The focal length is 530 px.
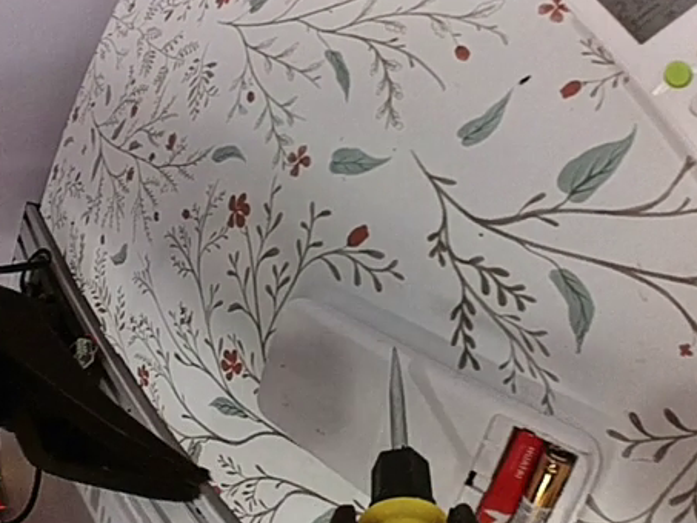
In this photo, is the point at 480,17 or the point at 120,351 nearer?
the point at 480,17

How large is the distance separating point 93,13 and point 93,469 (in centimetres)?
52.0

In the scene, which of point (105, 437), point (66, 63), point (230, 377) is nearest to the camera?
point (105, 437)

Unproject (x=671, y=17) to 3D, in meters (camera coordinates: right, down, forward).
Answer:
(0.096, -0.075, 0.126)

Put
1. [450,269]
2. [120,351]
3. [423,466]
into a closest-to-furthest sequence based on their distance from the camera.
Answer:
1. [423,466]
2. [450,269]
3. [120,351]

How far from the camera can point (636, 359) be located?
0.451 ft

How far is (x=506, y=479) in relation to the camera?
0.144 m

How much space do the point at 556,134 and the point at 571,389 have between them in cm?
8.4

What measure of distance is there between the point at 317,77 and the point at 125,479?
19.2 centimetres

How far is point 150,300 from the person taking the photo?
31.4 centimetres

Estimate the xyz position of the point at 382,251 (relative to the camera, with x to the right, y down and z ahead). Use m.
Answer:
(0.013, -0.004, 0.204)

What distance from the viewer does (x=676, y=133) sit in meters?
0.137

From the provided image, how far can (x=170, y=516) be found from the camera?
0.907ft

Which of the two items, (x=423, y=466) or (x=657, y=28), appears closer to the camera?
(x=423, y=466)

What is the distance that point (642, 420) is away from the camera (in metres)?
0.133

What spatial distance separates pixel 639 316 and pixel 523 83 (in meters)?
0.091

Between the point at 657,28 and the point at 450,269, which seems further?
the point at 450,269

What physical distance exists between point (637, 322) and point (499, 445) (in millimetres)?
56

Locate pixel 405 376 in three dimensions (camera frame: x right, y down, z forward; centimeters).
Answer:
(1.9, 3.9, 17.5)

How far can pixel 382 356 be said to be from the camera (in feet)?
0.597

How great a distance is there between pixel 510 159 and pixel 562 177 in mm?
21

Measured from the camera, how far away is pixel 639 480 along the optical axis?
0.427 feet

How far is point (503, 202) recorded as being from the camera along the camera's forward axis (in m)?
0.173
